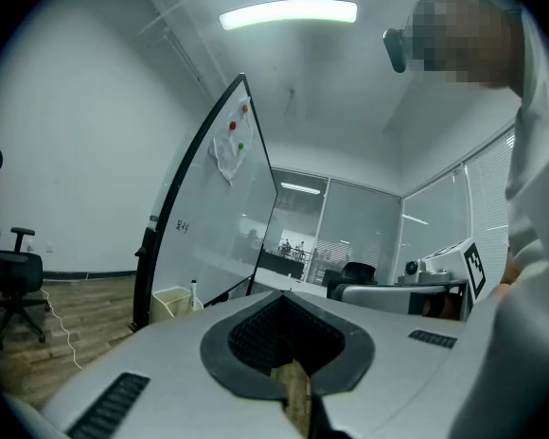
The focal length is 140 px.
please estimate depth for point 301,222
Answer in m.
2.09
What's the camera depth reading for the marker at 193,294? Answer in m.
0.37
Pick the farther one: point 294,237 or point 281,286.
point 294,237
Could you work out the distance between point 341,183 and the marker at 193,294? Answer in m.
2.28
